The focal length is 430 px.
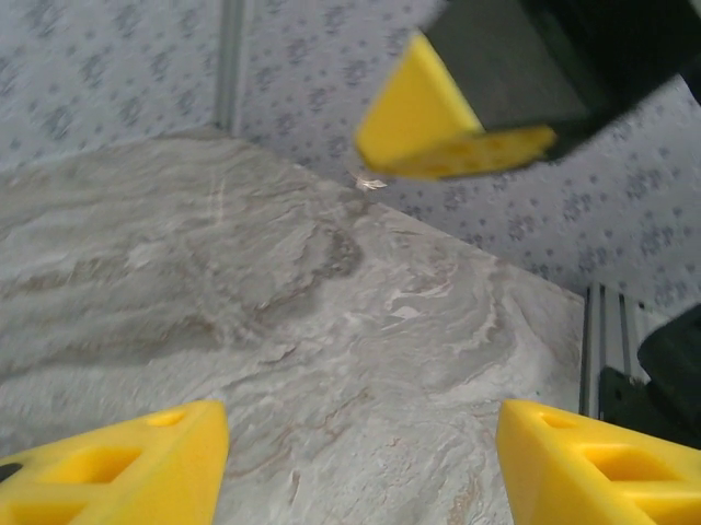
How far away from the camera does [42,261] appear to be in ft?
1.33

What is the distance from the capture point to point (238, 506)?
280 mm

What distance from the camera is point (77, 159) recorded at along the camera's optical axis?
0.57m

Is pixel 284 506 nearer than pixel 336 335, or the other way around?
pixel 284 506

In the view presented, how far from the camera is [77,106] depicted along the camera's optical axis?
59.9 cm

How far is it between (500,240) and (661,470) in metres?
0.65

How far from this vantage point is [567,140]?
0.12 metres

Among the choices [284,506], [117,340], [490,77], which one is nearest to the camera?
[490,77]

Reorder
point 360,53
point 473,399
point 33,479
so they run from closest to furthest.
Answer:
1. point 33,479
2. point 473,399
3. point 360,53

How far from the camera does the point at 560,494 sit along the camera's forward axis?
0.218 ft

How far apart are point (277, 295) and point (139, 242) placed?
164 millimetres

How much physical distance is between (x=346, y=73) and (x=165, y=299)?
485 mm

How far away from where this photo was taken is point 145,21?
2.077 ft

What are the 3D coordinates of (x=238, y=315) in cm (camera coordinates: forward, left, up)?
(41.8, 10.7, -5.2)

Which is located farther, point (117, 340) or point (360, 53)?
point (360, 53)

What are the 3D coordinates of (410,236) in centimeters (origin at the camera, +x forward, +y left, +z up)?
(63.2, -9.1, 3.8)

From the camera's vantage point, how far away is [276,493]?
293 millimetres

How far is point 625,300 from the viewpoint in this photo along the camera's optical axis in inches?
24.70

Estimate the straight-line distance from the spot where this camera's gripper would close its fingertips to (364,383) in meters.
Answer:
0.31

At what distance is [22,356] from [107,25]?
1.590 ft

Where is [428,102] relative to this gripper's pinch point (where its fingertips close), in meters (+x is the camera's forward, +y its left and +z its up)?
(0.020, -0.019, 0.077)

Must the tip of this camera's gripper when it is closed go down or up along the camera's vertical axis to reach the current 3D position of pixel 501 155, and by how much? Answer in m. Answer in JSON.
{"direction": "up", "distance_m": 0.067}

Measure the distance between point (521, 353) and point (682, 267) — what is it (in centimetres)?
29.8

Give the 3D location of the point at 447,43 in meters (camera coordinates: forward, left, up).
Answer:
(0.110, -0.026, 0.057)

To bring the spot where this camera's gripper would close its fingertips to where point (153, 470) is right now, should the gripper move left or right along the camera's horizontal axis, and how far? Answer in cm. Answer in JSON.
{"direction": "left", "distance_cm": 3.1}

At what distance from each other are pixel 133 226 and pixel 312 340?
0.821 feet

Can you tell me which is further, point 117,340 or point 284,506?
point 117,340
